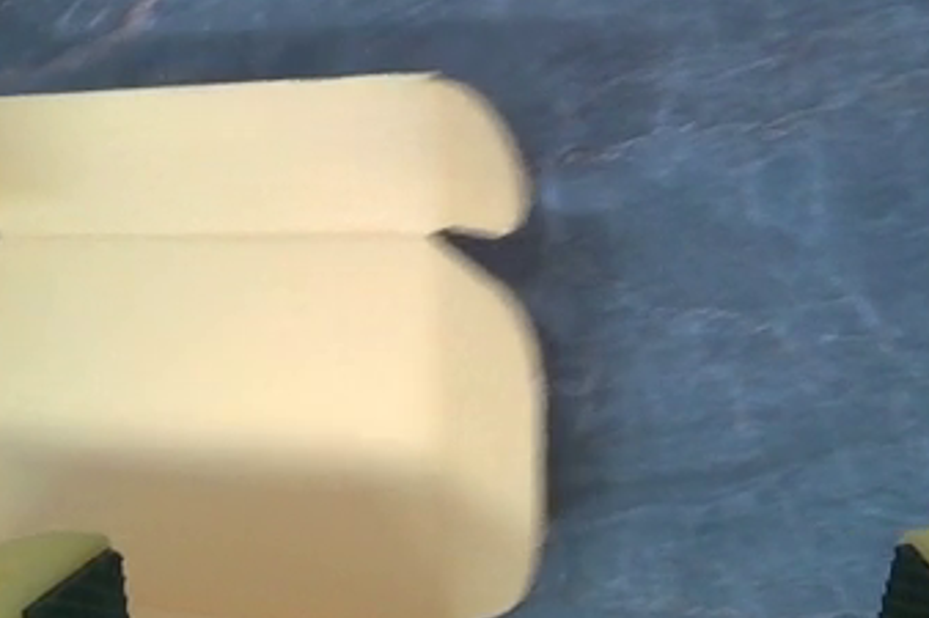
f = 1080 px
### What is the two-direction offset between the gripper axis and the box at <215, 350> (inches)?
2.9 in left, 3.6 in down

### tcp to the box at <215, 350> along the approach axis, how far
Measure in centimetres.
16.4 cm

